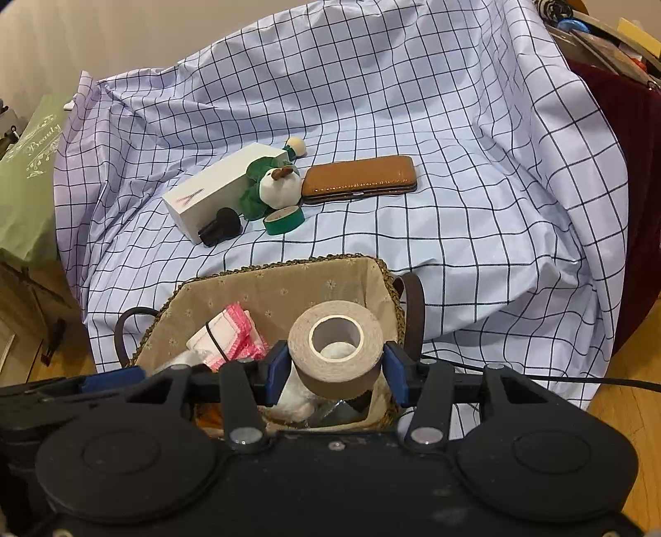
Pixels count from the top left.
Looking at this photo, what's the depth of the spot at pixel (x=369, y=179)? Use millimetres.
about 381 mm

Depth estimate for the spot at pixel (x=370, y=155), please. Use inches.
about 18.6 in

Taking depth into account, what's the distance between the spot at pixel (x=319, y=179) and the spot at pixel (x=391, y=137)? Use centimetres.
about 19.3 cm

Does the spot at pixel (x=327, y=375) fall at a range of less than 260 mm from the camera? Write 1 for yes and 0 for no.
1

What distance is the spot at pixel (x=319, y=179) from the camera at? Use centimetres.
about 40.1 cm

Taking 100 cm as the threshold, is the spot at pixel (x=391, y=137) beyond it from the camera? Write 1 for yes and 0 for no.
0

